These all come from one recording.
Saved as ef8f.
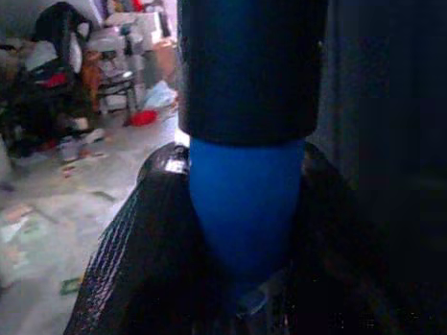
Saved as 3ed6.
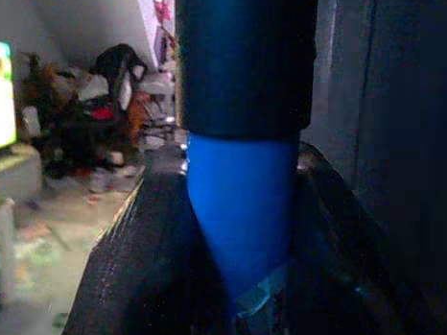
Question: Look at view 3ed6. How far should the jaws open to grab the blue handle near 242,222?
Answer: 1.6 cm

